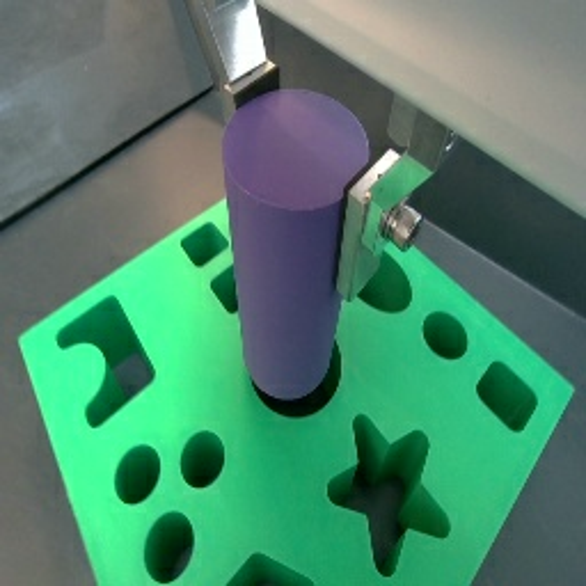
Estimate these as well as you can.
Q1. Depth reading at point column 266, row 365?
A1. Approximately 16.8 cm.

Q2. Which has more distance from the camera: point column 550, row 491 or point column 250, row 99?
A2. Point column 550, row 491.

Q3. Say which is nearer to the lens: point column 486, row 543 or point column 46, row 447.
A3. Point column 486, row 543.

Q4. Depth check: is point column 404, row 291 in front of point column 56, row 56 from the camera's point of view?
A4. Yes.

